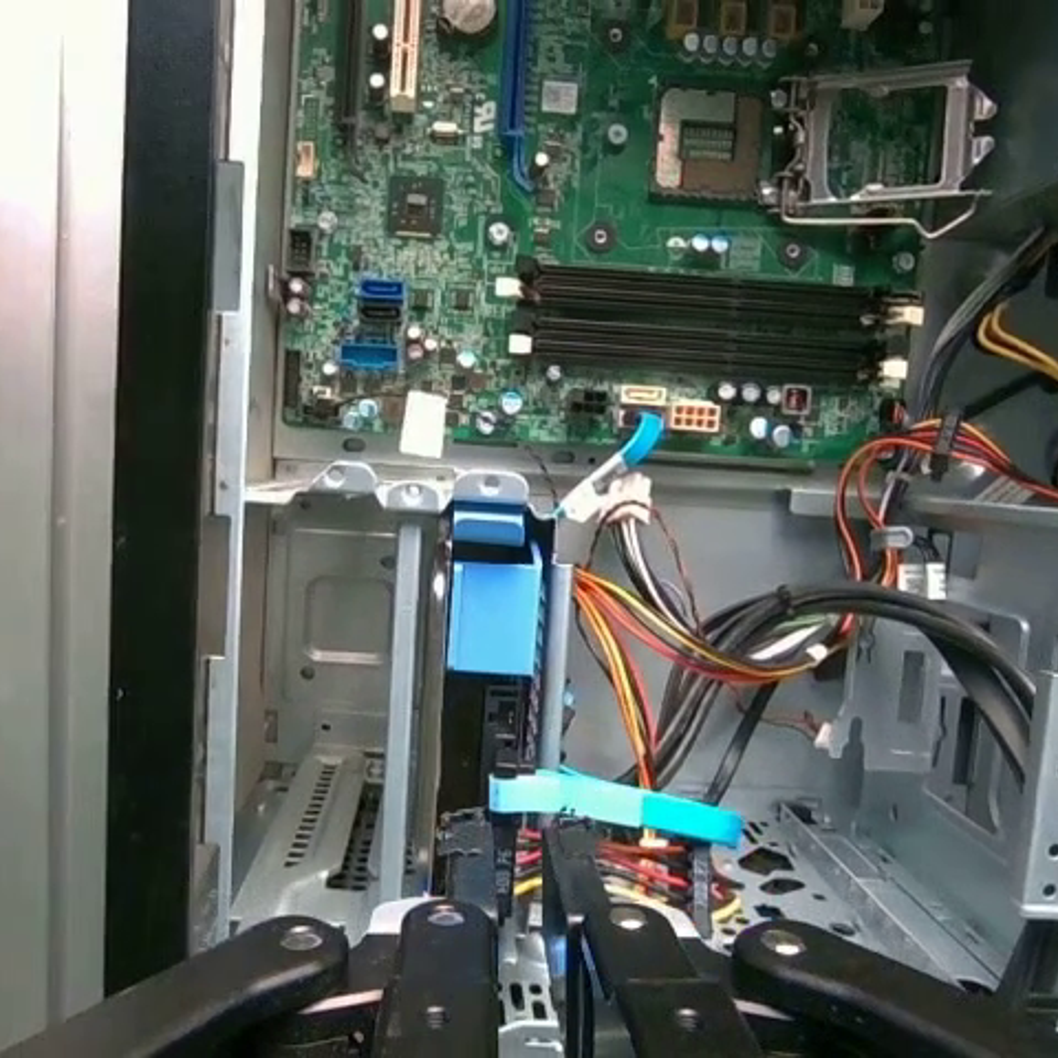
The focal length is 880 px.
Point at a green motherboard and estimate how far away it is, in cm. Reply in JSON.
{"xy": [554, 258], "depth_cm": 33.6}
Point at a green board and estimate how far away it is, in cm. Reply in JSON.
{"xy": [602, 65], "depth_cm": 33.0}
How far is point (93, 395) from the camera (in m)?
0.357
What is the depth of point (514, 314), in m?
0.333
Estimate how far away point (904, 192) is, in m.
0.315
